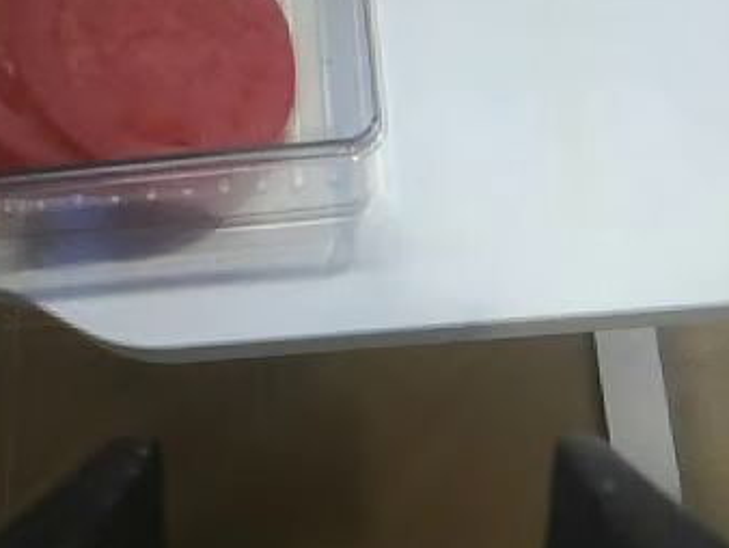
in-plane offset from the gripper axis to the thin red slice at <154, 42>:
Left: 55 mm / up: 27 mm
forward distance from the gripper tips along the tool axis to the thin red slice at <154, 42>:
192 mm
